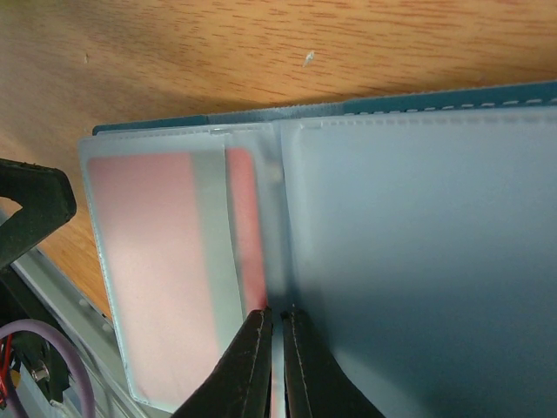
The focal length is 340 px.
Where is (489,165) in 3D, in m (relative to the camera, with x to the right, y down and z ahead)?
(0.037, -0.007, 0.058)

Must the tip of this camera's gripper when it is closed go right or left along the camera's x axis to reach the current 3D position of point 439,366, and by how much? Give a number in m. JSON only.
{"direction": "right", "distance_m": 0.034}

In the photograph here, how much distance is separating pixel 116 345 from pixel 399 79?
8.28 inches

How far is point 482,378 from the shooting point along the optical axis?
0.222 feet

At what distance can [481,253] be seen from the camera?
0.062 m

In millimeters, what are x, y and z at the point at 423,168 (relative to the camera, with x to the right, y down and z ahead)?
(27, -7, 63)

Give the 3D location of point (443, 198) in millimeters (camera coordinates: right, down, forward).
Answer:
(31, -1, 63)

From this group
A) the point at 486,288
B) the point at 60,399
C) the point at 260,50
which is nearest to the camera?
the point at 486,288

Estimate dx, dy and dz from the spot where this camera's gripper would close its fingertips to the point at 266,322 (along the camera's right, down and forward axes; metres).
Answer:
(-0.003, -0.006, -0.012)

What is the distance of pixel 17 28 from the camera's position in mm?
168

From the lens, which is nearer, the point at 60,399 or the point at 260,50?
the point at 260,50

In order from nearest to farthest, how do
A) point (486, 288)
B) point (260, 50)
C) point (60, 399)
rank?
point (486, 288) → point (260, 50) → point (60, 399)

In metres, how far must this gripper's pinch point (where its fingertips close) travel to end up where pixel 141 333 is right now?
0.049

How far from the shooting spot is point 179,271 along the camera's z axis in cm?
9.9

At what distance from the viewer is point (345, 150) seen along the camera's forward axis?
71mm

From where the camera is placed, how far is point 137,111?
4.82 inches

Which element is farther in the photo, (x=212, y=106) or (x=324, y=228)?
(x=212, y=106)

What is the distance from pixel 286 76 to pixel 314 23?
0.013m

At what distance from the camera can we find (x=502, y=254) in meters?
0.060

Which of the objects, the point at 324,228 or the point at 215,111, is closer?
the point at 324,228

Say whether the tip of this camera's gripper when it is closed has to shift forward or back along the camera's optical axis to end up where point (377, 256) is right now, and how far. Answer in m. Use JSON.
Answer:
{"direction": "back", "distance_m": 0.023}

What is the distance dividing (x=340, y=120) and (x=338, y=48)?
1.7cm

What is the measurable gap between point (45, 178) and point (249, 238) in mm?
69

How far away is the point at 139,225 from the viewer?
0.329 ft

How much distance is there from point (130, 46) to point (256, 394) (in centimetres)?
11.4

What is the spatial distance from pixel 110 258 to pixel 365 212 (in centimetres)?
8.1

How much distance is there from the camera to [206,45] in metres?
0.096
